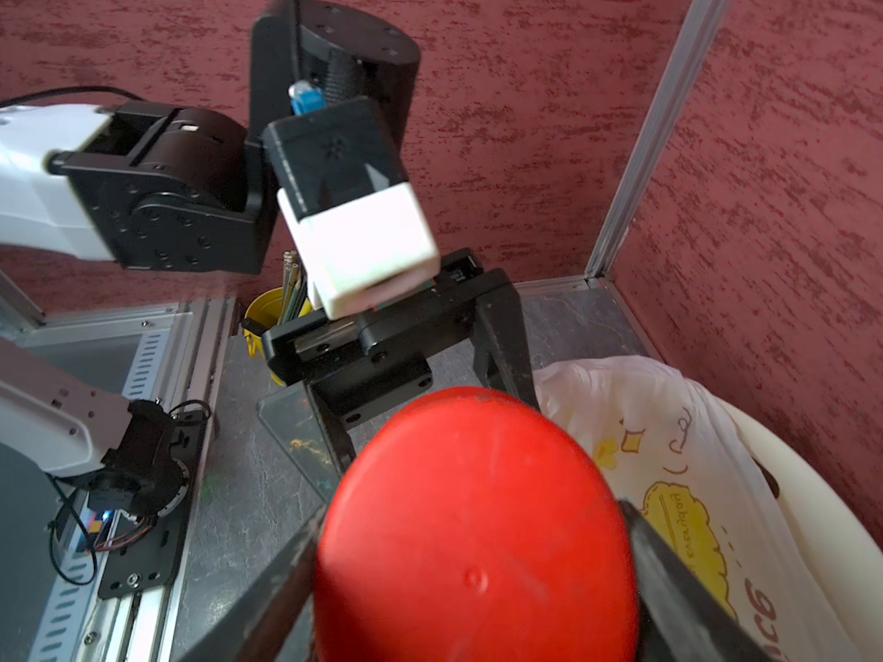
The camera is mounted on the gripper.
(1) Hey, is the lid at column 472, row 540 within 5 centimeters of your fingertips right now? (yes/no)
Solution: yes
